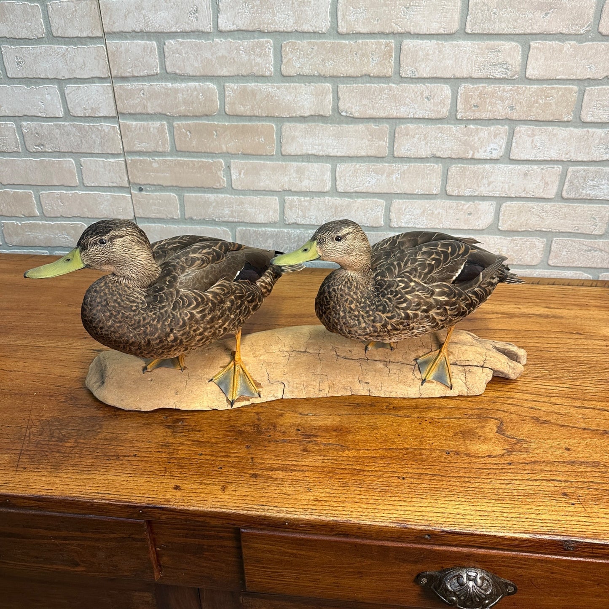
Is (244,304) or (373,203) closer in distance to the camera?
(244,304)

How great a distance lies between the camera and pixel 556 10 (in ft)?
3.53

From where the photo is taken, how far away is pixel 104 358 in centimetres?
97

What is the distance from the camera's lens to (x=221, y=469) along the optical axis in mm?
777

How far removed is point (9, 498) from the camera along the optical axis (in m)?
0.74

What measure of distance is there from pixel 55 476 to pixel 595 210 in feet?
4.42

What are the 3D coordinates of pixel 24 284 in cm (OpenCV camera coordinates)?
(-75, -5, 133)

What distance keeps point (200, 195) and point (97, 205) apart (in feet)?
1.03

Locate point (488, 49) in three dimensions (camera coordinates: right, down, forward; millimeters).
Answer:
(415, -577, 1122)

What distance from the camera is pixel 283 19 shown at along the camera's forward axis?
3.73ft

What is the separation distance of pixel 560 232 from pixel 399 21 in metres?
0.68

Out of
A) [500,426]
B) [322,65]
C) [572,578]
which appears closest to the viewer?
[572,578]

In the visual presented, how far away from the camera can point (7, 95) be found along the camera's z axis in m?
1.30

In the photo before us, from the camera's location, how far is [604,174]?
48.5 inches

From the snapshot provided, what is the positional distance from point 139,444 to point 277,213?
76 centimetres

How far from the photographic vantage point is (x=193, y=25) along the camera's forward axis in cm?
116

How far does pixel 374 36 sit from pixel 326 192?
1.25 feet

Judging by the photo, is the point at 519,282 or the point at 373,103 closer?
the point at 519,282

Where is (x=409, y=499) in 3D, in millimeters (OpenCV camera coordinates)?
(153, 285, 726)

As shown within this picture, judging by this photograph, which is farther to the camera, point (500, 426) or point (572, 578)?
point (500, 426)

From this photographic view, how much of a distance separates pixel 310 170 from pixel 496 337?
623mm

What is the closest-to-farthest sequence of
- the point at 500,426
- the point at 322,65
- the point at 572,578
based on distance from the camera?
the point at 572,578 → the point at 500,426 → the point at 322,65

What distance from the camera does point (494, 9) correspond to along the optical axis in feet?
3.57
